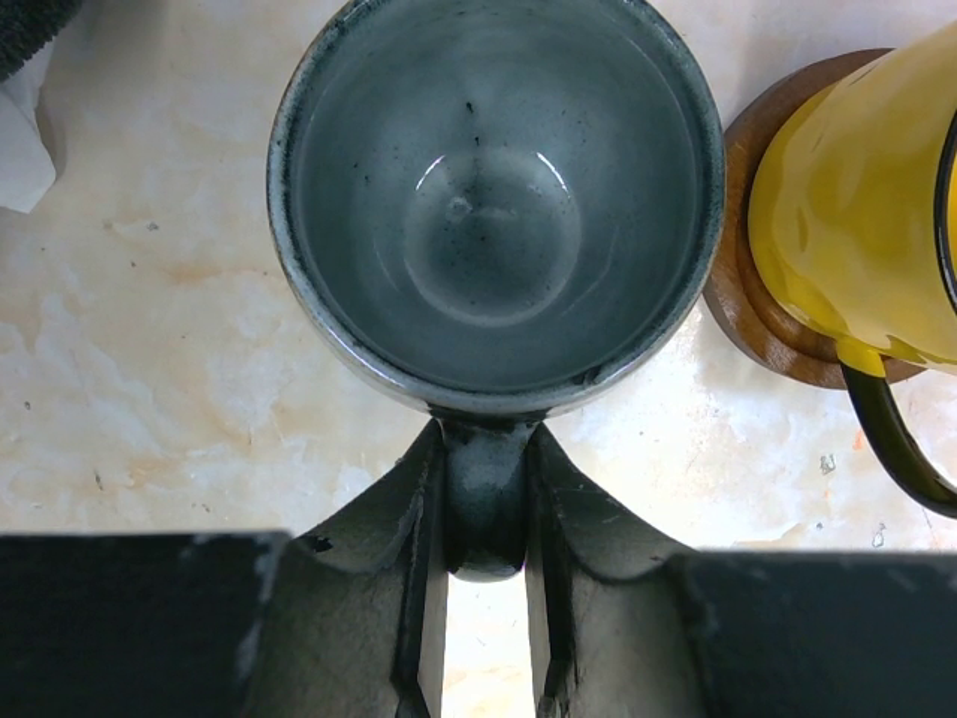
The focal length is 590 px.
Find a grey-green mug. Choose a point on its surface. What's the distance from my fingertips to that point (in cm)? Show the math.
Where the fingertips would meet: at (489, 435), depth ≈ 14.9 cm
Grey-green mug: at (497, 172), depth ≈ 13.4 cm
Forward = object depth - fingertip depth = 13.4 - 14.9 = -1.5 cm
Right of the fingertips ≈ 0.2 cm
Down from the fingertips ≈ -6.2 cm
Straight-line distance = sqrt(forward^2 + right^2 + down^2) = sqrt((-1.5)^2 + 0.2^2 + (-6.2)^2) = 6.4 cm
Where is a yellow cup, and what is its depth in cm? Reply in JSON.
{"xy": [853, 210], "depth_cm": 13.0}
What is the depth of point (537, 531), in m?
0.080
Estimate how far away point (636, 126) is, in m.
0.116
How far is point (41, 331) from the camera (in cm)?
19.4
